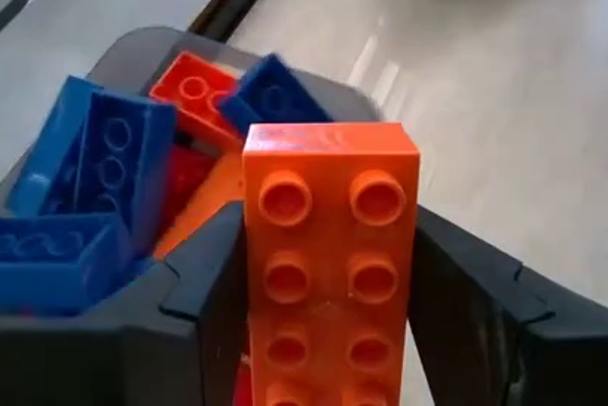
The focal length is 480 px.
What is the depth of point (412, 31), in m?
0.33
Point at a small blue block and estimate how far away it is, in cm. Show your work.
Position in the image: (131, 122)
Endpoints: (80, 167), (167, 180)
Size in pixels = √((167 - 80)² + (180 - 167)²) = 88 px
Physical size ≈ 3.5 cm
Distance from the camera = focal length · physical size / size in pixels = 480 · 3.5 / 88 = 19.1 cm
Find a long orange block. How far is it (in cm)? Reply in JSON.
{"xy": [329, 174], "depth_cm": 8.7}
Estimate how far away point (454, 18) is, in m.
0.33
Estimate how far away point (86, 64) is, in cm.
136.9
